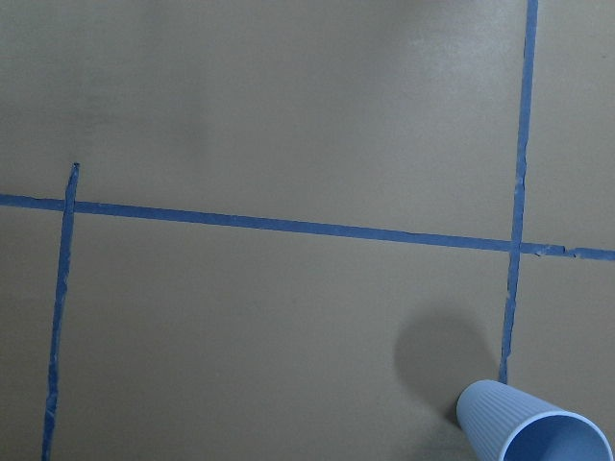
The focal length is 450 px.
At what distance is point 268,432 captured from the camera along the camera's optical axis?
1.302 feet

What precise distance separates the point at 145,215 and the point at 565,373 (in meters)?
0.408

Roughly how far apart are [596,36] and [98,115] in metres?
0.461

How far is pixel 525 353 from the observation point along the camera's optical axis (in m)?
0.410

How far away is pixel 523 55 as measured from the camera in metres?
0.411

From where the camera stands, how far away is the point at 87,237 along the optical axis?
389mm

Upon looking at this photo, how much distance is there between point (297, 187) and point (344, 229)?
0.056m

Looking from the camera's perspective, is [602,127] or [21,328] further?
[602,127]

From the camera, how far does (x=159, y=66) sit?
393 mm

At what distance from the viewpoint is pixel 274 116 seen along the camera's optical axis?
0.398 meters

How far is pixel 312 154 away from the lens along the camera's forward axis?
40.0cm

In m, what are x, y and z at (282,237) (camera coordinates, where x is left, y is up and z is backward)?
(0.023, -0.005, -0.398)

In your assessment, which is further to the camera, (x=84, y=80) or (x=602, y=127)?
(x=602, y=127)

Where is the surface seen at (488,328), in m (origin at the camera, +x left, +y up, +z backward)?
(-0.166, -0.088, -0.408)

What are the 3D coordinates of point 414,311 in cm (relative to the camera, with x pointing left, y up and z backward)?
(-9.7, -7.2, -40.5)

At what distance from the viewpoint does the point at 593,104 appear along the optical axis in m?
0.414

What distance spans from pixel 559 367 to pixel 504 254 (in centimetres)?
11.7

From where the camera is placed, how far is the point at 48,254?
1.269 ft

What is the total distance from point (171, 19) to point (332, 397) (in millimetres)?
365

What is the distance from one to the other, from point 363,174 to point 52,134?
27.5cm
